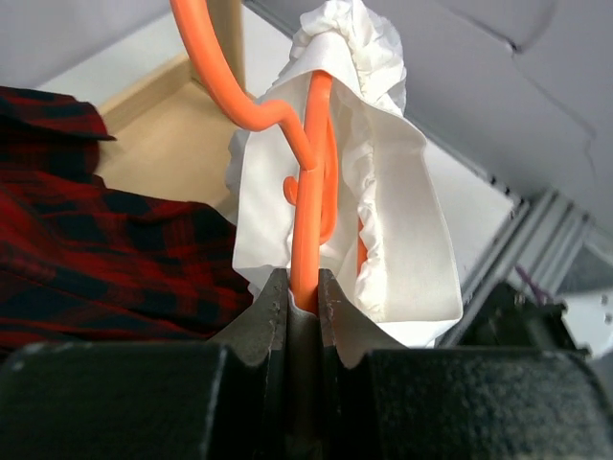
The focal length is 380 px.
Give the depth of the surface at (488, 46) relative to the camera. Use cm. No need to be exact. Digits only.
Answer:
55
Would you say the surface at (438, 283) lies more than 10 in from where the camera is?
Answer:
No.
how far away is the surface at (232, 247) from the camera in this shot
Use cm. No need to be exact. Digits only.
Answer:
49
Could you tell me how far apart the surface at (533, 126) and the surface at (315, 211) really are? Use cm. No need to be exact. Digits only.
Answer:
61
